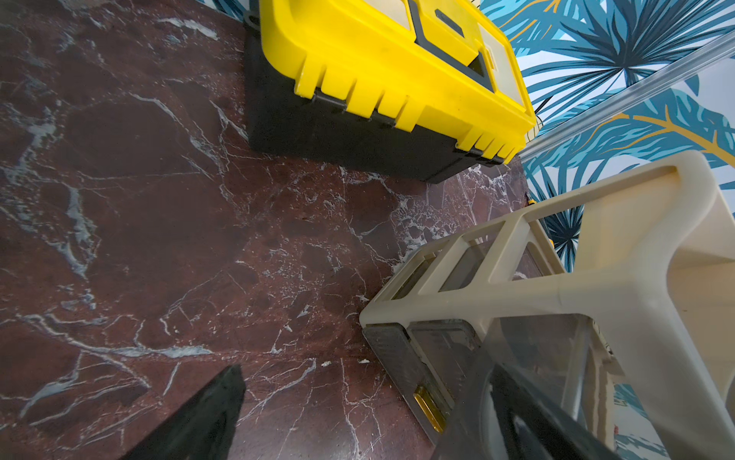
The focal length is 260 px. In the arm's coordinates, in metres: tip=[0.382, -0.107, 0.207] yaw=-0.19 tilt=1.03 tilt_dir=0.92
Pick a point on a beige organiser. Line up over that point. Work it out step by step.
Beige organiser: pixel (652, 280)
Spot straight below the gripper: (244, 358)
Gap right in the picture ~ 0.113 m
Gap up in the picture ~ 0.036 m
Picture right, in the arm's axes = (cos(yaw), sin(yaw)) = (cos(-0.19), sin(-0.19)) = (0.982, -0.189)
Picture up, in the arm's axes = (-sin(yaw), cos(yaw)) = (0.189, 0.982)
Move = gap right * picture right + gap up * picture up = 0.113 * (0.982, -0.189) + 0.036 * (0.189, 0.982) = (0.118, 0.014) m
Target = tip + move = (0.382, -0.107) + (0.118, 0.014) = (0.500, -0.093) m
Length of the move = sqrt(0.118**2 + 0.014**2) = 0.119 m
Lined up already (within 0.02 m)? 0.119 >= 0.02, so no
